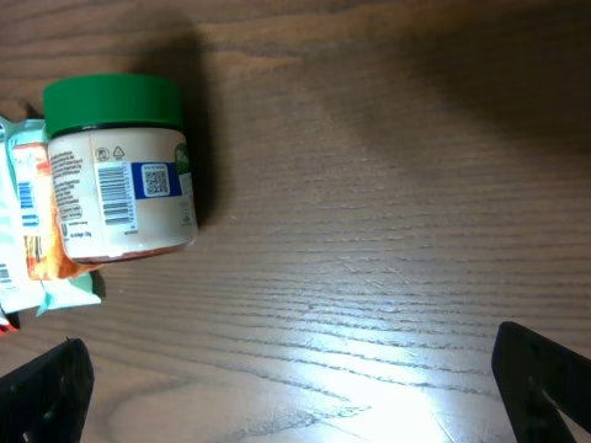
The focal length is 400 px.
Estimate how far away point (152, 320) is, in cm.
25.7
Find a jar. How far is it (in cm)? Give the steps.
Position in the image: (117, 148)
Endpoints: (105, 74), (134, 257)
Apparent span = √((134 − 105)² + (257 − 74)²) = 185 px
Real span ≈ 8.4 cm
Depth = focal length × real span / apparent span = 400 × 8.4 / 185 = 18.2 cm
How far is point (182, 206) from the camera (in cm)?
19.7
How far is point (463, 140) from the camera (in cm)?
17.9
